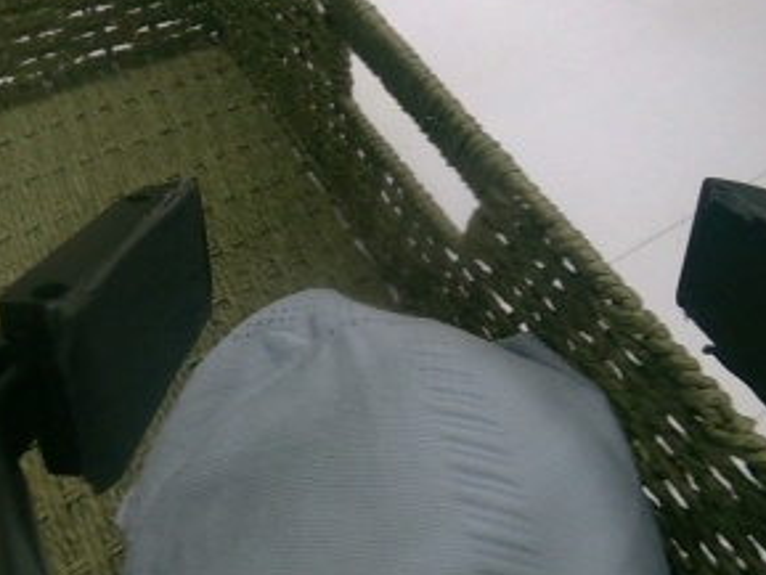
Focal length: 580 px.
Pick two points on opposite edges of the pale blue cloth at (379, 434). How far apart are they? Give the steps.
Actual size ≈ 12.6 cm
Edge pixels: (163, 434), (621, 434)
Size in pixels = 621 − 163 = 458 px
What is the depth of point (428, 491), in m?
0.12
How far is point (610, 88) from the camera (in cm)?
35.2
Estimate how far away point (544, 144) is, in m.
0.32
